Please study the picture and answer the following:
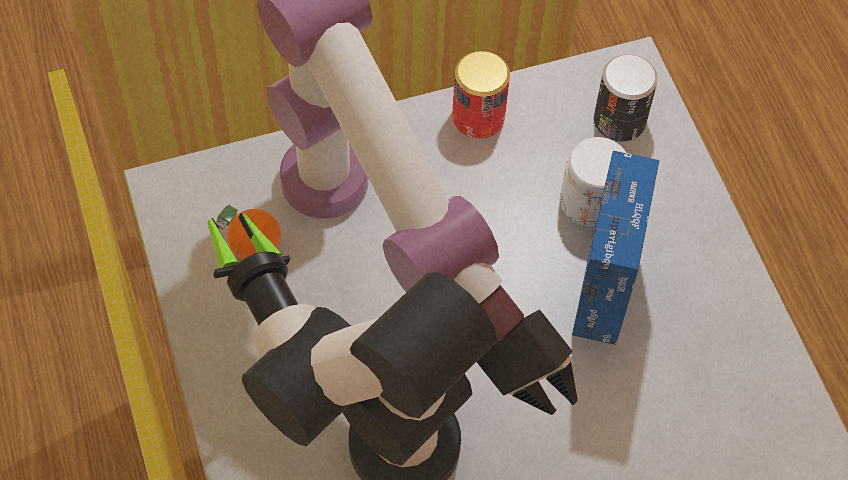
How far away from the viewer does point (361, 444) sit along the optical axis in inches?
72.07

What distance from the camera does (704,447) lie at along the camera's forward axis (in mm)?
1876

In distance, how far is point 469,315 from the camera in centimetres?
155.0

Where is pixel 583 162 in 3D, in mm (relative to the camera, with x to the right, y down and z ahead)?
(207, -101, 1961)

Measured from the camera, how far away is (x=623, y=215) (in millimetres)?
1805

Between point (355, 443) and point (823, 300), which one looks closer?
point (355, 443)

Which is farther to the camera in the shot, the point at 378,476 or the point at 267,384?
the point at 378,476

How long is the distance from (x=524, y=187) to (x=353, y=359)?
557 mm

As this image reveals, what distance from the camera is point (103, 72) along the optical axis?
2277 millimetres

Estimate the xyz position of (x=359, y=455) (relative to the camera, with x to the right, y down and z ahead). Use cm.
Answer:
(-7.8, 26.0, 182.3)

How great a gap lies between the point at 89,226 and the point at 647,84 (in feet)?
2.493

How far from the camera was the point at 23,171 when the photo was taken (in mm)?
2888

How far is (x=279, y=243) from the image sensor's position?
1.976 m

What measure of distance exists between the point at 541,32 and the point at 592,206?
652 millimetres

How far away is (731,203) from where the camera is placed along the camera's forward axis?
6.738 feet

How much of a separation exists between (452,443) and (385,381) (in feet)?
0.975

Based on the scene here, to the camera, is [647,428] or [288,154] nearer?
[647,428]

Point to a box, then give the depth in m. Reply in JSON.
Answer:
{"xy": [616, 247], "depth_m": 1.783}
